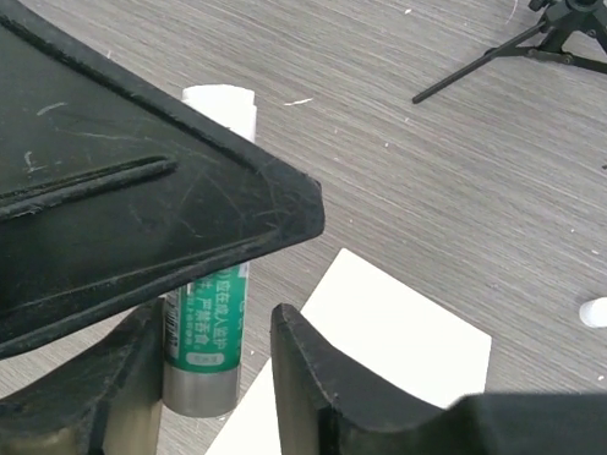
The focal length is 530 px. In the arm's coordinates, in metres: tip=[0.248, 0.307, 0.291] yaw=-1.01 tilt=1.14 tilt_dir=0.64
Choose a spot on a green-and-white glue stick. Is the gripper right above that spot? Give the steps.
Green-and-white glue stick: pixel (207, 302)
Where the gripper would land: (217, 315)
Gap right in the picture: about 0.005 m
Gap up in the picture: about -0.002 m
Picture right, in the arm's axes = (cos(yaw), sin(yaw)) = (cos(-1.01), sin(-1.01)) = (0.532, -0.847)
Picture up, in the arm's axes = (-sin(yaw), cos(yaw)) = (0.847, 0.532)
Move = gap right * picture right + gap up * picture up = 0.005 * (0.532, -0.847) + (-0.002) * (0.847, 0.532) = (0.001, -0.005) m
New position = tip + move = (0.248, 0.307) + (0.001, -0.005) = (0.249, 0.302) m
Distance to move = sqrt(0.001^2 + (-0.005)^2) = 0.005 m
Lined up (within 0.02 m)? 0.005 < 0.02, so yes
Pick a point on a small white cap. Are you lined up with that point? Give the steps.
Small white cap: pixel (600, 311)
Where the gripper would land: (217, 315)
Gap right in the picture: about 0.220 m
Gap up in the picture: about 0.032 m
Picture right, in the arm's axes = (cos(yaw), sin(yaw)) = (cos(-1.01), sin(-1.01)) = (0.532, -0.847)
Picture up, in the arm's axes = (-sin(yaw), cos(yaw)) = (0.847, 0.532)
Move = gap right * picture right + gap up * picture up = 0.220 * (0.532, -0.847) + 0.032 * (0.847, 0.532) = (0.144, -0.169) m
New position = tip + move = (0.248, 0.307) + (0.144, -0.169) = (0.392, 0.138) m
Distance to move = sqrt(0.144^2 + (-0.169)^2) = 0.222 m
Lined up (within 0.02 m)? 0.222 >= 0.02, so no
